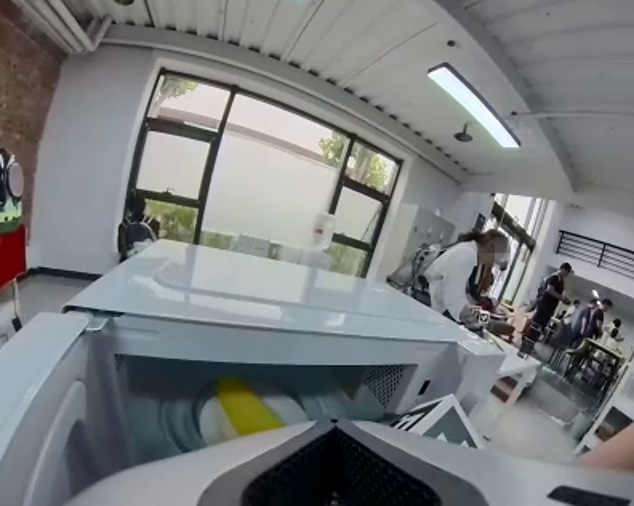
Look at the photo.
Along the camera's viewing axis, the spot at pixel (245, 112) is 2.94 m out.
The distance from the camera to the spot at pixel (234, 135) comes out to 2.94 m.
The range from the camera to the spot at pixel (533, 154) is 2.40 m.
The spot at pixel (173, 128) sits 2.67 m from the camera.
Along the camera's viewing axis, the spot at pixel (479, 157) is 3.18 m out.
A string stretched from the spot at pixel (479, 157) to the spot at pixel (378, 268) would measure 2.31 m.
The spot at pixel (378, 268) lies at roughly 3.77 m from the camera.
